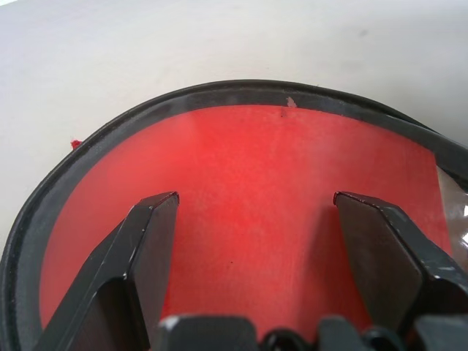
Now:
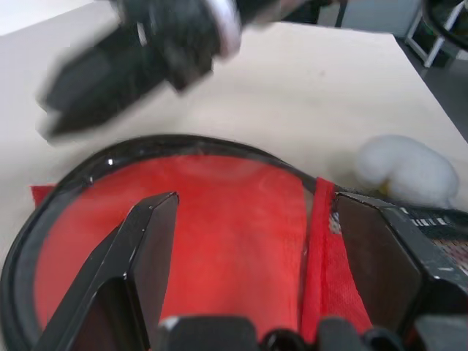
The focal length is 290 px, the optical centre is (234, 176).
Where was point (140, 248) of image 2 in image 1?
on the gripper
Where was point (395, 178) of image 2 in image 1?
out of view
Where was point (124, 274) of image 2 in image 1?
on the gripper
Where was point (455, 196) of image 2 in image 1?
out of view
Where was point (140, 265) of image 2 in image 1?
on the gripper
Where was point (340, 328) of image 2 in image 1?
on the gripper
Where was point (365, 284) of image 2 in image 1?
on the gripper
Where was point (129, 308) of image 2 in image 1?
on the gripper
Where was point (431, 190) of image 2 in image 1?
out of view
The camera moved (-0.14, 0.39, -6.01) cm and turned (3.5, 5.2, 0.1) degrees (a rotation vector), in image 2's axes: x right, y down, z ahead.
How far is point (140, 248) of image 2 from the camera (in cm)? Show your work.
Match in image 1: it moves with the camera, so can't triangulate
Depth ≈ 6.4 cm
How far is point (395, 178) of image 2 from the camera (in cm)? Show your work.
Match in image 1: out of view, so can't triangulate
Depth ≈ 22.3 cm
